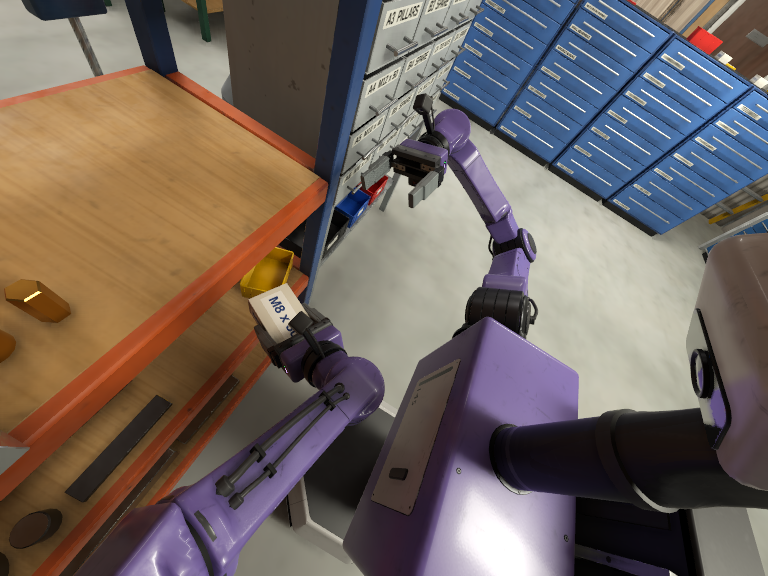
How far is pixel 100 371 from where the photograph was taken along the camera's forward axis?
1.097ft

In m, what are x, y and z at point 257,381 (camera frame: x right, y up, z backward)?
(-0.552, -0.408, -1.233)

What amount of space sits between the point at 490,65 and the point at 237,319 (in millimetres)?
3425

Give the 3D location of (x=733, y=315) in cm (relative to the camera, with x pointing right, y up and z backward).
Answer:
(13.9, -1.1, -11.2)

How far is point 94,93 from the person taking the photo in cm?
53.0

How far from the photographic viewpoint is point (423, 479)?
313 mm

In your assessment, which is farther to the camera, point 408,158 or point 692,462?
point 408,158

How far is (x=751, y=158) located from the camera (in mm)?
2508

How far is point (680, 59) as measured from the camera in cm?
229.7

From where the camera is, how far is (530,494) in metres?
0.31

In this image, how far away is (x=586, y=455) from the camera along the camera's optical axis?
0.725ft

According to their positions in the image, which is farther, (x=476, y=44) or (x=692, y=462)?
(x=476, y=44)

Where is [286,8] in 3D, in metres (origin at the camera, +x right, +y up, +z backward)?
(-0.191, 0.547, -0.553)

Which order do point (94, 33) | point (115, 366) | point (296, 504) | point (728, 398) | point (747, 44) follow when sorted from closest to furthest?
point (728, 398), point (115, 366), point (296, 504), point (94, 33), point (747, 44)

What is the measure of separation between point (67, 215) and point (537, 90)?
11.913ft

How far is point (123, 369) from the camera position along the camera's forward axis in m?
0.35

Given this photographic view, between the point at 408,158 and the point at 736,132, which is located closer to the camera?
the point at 408,158

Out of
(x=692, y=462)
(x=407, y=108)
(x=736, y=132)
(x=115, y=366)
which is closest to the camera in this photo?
(x=692, y=462)

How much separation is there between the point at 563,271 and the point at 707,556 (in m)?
2.51

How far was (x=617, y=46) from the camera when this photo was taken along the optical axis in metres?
2.39

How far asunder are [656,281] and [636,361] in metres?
1.26

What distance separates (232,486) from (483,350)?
30.8cm

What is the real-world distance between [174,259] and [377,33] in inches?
21.50
